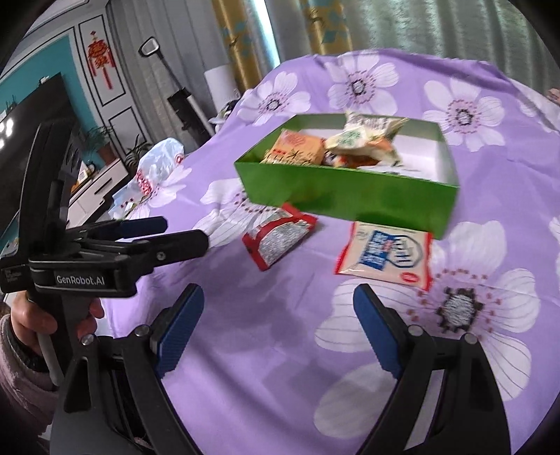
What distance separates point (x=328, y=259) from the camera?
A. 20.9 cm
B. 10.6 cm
A.
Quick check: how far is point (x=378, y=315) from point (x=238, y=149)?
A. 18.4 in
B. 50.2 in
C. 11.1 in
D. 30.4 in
A.
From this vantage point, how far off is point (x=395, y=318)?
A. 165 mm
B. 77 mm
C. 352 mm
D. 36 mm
B.
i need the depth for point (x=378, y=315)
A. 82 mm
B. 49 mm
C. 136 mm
A.
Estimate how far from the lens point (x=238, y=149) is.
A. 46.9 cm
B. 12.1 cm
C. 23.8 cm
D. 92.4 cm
A.
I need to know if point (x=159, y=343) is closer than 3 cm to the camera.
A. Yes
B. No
B.
